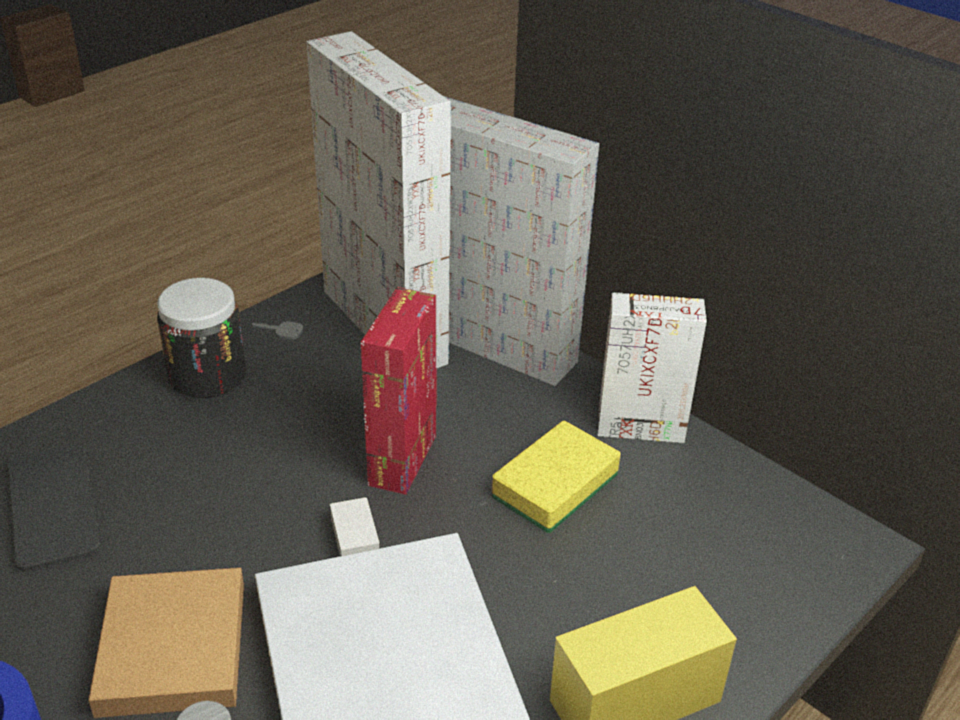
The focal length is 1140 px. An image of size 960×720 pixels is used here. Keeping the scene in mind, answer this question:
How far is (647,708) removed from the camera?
0.872m

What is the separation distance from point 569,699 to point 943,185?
657mm

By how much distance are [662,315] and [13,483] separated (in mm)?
638

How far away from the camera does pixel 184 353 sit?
45.69 inches

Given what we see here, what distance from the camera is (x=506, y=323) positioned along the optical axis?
4.017 feet

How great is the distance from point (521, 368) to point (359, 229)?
232 millimetres

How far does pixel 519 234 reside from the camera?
115.0 centimetres

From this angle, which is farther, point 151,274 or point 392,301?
point 151,274

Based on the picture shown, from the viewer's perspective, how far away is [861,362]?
51.91 inches

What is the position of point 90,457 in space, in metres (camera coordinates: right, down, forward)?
(-0.386, 0.097, 1.127)

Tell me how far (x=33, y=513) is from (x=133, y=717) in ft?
0.836

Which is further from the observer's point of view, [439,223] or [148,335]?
[148,335]

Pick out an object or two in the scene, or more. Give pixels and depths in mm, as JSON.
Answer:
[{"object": "jar", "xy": [201, 337], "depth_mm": 1149}, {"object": "block", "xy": [353, 527], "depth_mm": 1031}]

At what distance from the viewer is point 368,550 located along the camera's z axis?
1019mm

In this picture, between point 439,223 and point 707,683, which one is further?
point 439,223

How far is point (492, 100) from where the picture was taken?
322.0cm

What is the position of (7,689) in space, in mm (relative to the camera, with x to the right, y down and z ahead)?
(-355, 248, 854)

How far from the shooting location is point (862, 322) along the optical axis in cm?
129.4
